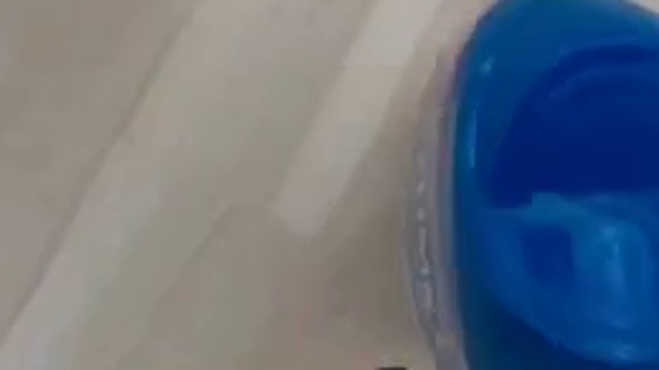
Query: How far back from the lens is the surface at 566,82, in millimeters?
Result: 112 millimeters
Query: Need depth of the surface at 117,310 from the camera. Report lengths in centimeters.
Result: 17.9 centimeters
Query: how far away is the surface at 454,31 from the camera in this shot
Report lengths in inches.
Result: 7.4 inches
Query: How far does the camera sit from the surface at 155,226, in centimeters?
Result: 18.1 centimeters
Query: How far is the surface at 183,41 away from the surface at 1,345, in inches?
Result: 2.8 inches
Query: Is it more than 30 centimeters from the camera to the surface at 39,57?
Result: No
